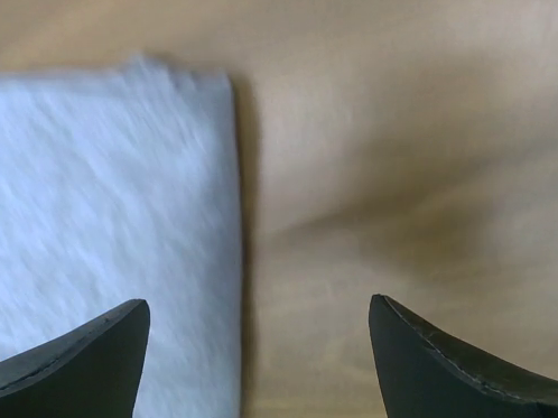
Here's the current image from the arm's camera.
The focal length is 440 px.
Is the pointing axis of your fingers within 4cm of the grey cloth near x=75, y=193?
1: Yes
2: No
Answer:
2
